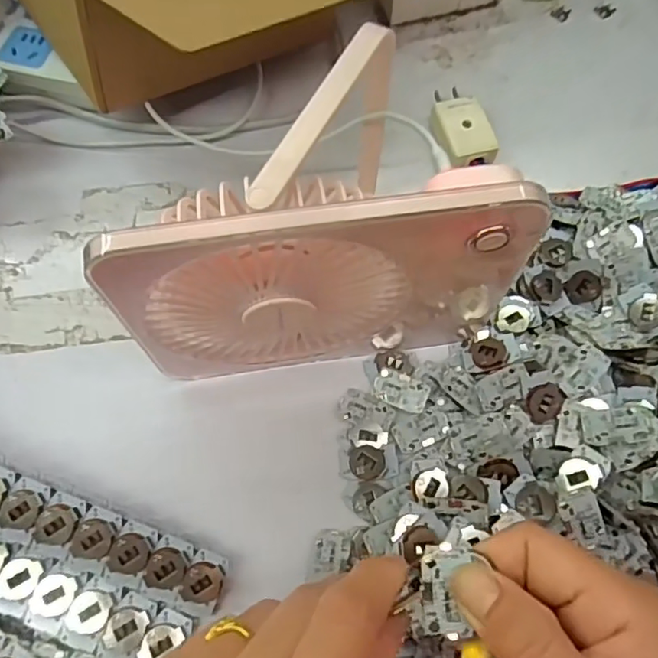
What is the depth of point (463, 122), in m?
0.36
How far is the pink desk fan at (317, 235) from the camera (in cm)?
27.1
